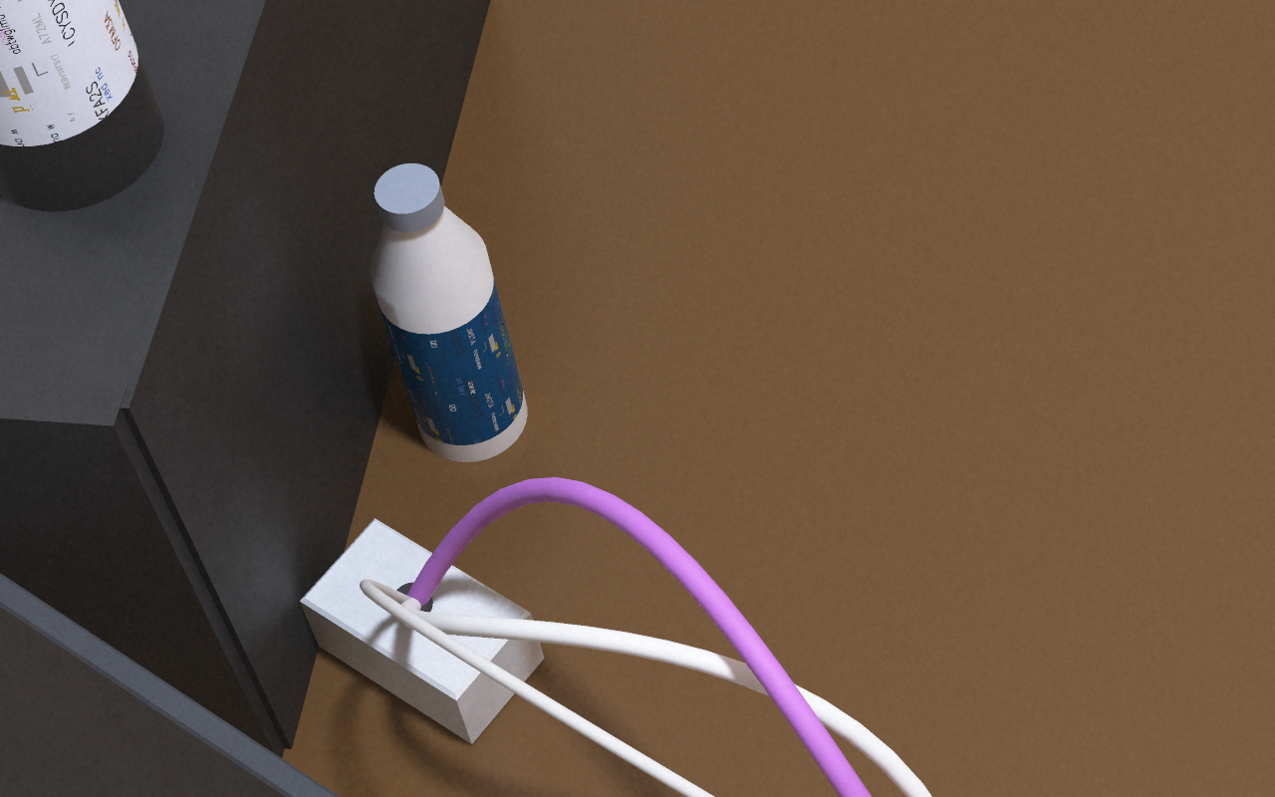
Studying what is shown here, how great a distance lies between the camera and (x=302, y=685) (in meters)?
1.194

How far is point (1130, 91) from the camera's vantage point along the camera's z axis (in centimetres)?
136.2

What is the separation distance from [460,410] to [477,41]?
0.958 ft

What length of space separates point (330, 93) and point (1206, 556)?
46.5cm

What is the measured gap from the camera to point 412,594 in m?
1.158

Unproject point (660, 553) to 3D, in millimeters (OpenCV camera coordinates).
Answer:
(9, 60, 982)

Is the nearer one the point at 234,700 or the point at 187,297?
the point at 187,297

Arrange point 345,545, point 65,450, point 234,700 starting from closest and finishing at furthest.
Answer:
point 65,450 → point 234,700 → point 345,545

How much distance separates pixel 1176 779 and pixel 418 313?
403mm

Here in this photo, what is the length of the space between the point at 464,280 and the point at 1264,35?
1.610 ft

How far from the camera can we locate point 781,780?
1.145 meters

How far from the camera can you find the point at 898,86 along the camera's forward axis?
54.48 inches

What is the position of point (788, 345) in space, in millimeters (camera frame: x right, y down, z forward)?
(77, -27, 1289)

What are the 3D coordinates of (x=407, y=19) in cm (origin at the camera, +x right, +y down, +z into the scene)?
(-11.8, -19.5, 129.7)

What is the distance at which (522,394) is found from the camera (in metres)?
1.268

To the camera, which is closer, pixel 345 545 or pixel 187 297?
pixel 187 297

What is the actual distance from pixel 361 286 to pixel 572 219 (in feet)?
0.506

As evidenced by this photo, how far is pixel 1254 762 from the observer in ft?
3.684

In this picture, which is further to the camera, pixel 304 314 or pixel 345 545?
pixel 345 545

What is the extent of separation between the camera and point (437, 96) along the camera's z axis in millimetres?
1362

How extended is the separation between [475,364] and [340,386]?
6.9 cm

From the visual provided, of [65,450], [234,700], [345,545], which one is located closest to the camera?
[65,450]

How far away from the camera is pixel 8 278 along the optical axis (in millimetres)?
1008
